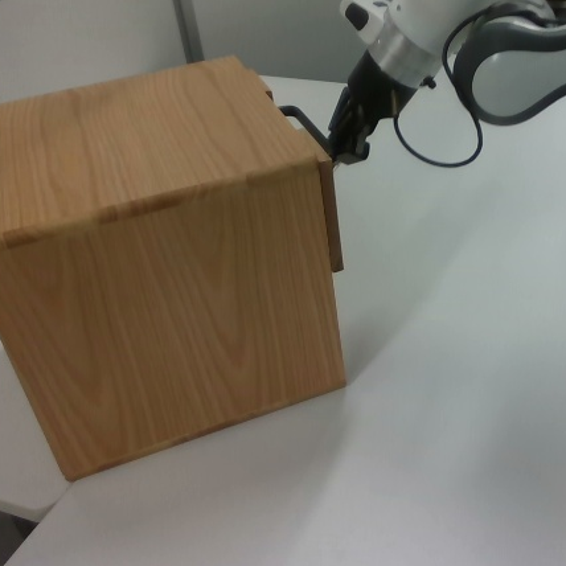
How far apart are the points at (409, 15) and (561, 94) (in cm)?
18.7
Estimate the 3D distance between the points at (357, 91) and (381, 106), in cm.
3.2
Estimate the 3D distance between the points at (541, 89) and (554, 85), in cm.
1.3
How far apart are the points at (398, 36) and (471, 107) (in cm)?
12.2
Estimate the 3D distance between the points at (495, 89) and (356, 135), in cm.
23.1
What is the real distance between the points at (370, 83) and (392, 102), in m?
0.033
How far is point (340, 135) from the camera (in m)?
0.982
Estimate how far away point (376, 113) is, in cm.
93.5
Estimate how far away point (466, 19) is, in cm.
84.8
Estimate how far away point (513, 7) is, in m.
0.830
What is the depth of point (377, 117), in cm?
94.0
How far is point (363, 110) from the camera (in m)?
0.946
